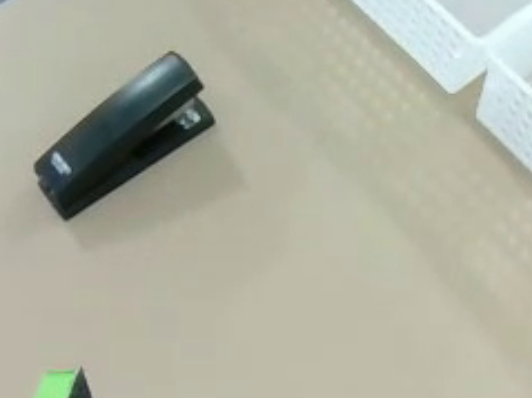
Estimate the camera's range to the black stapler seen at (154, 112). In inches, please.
18.8 in
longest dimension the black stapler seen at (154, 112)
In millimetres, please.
115 mm
